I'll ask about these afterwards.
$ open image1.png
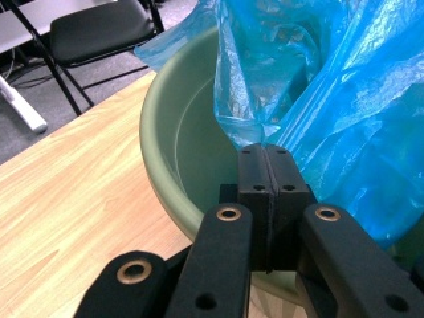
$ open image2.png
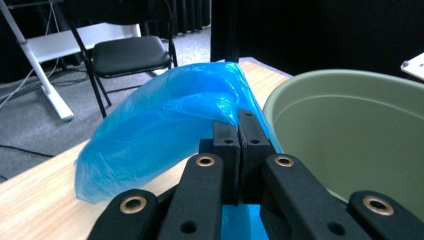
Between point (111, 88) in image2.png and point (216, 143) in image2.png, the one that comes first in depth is point (216, 143) in image2.png.
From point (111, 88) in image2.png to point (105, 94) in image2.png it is 30.2 centimetres.
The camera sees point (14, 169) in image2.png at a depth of 108.9 centimetres.
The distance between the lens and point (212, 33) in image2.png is 149.5 centimetres.
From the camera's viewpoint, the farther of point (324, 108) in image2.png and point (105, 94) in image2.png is point (105, 94) in image2.png.
